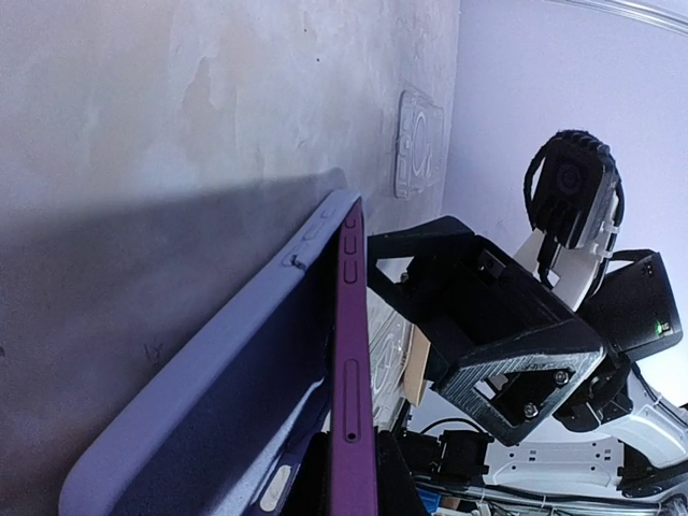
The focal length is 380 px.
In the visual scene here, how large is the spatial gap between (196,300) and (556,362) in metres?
0.136

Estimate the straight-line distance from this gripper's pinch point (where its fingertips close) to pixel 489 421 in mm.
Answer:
90

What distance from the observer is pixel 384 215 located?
239mm

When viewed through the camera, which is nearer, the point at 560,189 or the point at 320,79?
the point at 320,79

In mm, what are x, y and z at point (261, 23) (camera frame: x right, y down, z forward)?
(-22, -61, 84)

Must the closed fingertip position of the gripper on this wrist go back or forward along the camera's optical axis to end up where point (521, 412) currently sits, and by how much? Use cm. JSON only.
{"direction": "forward", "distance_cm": 6.0}

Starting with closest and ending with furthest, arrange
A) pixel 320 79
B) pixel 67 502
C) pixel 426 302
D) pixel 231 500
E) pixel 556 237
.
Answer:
pixel 67 502 → pixel 231 500 → pixel 320 79 → pixel 556 237 → pixel 426 302

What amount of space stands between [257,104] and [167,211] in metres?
0.040

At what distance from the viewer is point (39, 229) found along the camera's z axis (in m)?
0.044

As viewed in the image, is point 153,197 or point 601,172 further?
point 601,172

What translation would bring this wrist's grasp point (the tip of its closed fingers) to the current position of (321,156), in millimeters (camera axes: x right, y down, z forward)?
(-10, -88, 42)

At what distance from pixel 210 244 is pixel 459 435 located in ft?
1.739

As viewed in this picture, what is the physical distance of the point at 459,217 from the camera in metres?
0.643

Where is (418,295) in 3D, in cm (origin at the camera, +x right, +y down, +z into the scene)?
(4.2, 2.1, 21.6)

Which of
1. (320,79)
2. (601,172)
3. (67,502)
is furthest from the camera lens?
(601,172)

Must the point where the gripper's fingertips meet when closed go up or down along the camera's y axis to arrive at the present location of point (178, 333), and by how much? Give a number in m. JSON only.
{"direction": "up", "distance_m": 0.034}

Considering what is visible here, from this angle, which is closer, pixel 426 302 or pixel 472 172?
pixel 426 302

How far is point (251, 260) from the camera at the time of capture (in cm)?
10.4

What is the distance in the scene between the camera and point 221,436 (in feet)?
0.252

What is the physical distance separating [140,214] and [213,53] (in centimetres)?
3.9

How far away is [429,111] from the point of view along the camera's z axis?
32.1cm

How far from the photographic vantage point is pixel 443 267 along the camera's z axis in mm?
219

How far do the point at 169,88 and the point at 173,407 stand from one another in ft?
0.197

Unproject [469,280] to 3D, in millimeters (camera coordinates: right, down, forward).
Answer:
(73, 13, 215)

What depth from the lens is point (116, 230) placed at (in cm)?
5.9

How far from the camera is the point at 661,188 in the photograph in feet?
1.634

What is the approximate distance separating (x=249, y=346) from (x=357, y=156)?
0.380ft
